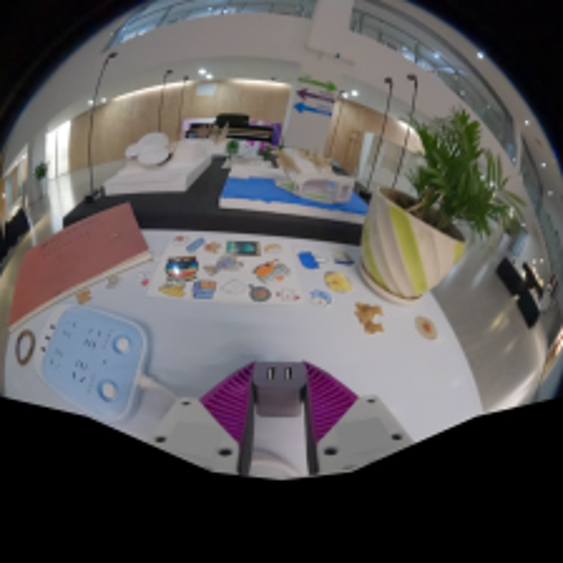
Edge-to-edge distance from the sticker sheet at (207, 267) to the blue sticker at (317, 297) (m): 0.009
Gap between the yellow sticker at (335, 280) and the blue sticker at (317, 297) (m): 0.020
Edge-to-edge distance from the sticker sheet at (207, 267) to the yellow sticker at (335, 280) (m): 0.040
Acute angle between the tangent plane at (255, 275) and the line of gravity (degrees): 89
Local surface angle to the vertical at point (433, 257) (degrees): 6
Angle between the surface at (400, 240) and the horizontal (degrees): 83
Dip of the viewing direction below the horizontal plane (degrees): 41
